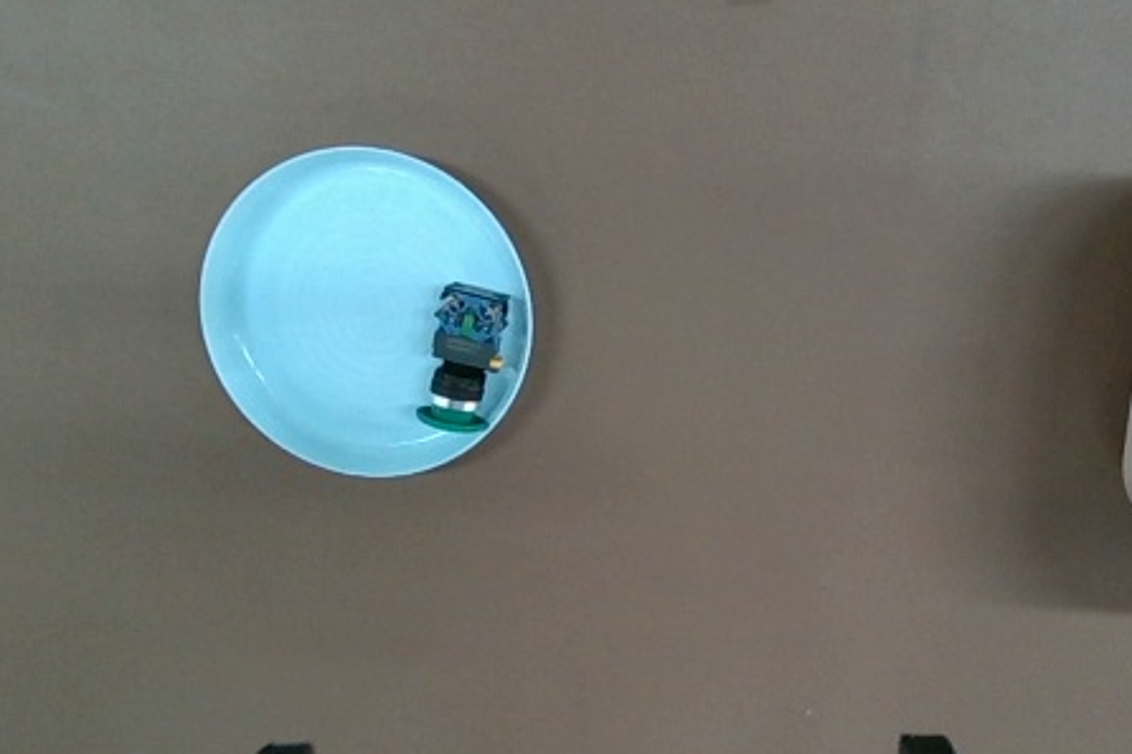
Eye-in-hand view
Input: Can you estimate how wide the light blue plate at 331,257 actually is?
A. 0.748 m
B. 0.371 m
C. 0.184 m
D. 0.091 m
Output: C
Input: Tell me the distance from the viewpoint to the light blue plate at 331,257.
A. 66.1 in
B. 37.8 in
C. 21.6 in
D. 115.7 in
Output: C
